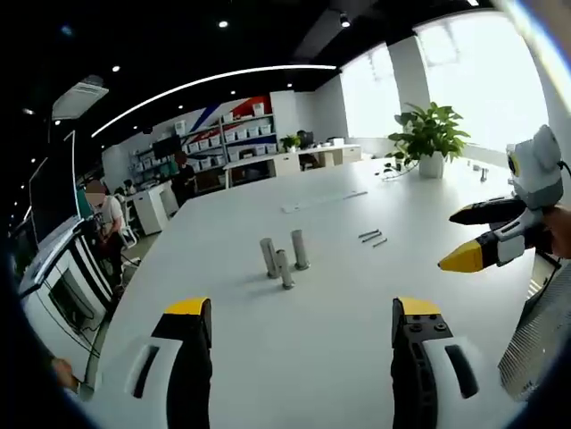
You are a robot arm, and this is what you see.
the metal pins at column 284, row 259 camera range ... 0.8 feet
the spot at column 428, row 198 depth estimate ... 1.6 feet
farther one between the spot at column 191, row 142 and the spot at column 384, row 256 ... The spot at column 191, row 142
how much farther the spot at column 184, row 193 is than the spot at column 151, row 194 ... 3.2 feet
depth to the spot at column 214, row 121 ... 15.1 feet
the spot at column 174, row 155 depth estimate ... 10.8 feet
